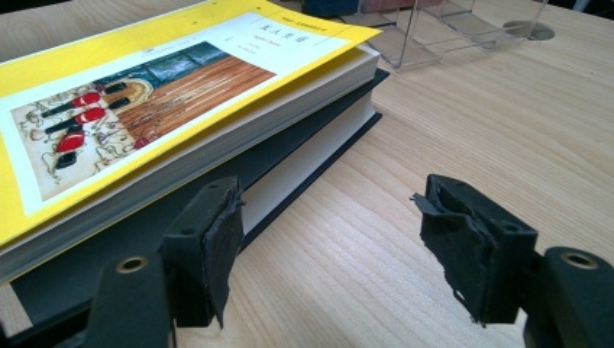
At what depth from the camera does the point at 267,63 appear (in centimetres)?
17.2

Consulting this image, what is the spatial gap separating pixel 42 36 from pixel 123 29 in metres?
0.193

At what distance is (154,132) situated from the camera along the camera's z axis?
0.450 ft

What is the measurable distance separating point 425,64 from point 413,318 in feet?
0.729

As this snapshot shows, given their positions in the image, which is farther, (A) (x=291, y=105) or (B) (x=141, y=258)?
(A) (x=291, y=105)

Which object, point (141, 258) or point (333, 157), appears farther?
point (333, 157)

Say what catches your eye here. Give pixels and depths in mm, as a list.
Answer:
- black book [312, 170]: 194 mm

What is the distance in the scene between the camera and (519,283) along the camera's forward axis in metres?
0.069

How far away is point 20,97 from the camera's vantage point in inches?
6.44

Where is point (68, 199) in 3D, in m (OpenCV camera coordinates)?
(-0.086, 0.009, 0.114)

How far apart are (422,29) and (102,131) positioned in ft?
1.016

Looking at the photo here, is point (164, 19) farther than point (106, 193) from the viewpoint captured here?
Yes

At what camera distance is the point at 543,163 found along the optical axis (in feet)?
0.659

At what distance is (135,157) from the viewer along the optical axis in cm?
12.7

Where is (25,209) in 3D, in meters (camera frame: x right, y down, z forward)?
(-0.101, 0.013, 0.112)

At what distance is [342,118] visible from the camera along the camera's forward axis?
194 mm

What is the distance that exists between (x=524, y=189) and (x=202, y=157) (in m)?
0.184

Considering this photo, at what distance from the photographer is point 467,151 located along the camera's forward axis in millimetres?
209
